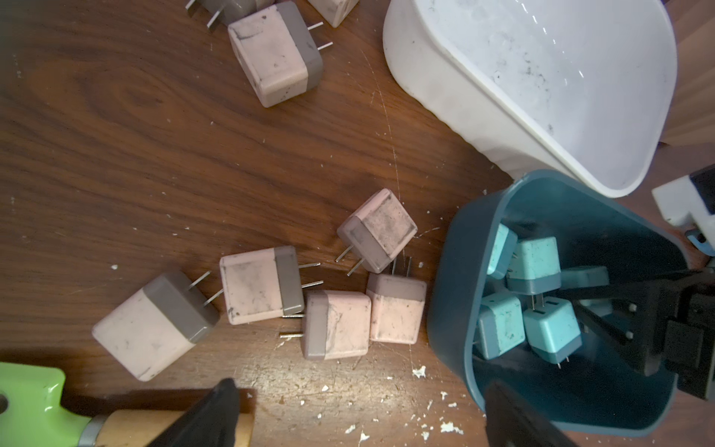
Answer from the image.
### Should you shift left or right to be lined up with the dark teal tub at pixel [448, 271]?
right

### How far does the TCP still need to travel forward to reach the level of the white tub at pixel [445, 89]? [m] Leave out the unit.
0.135

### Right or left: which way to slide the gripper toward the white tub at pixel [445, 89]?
right

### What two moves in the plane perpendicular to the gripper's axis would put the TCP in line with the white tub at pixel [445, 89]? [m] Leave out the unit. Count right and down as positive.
(0.061, -0.095)

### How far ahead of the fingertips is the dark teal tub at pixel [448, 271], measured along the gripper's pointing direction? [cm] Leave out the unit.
9.4

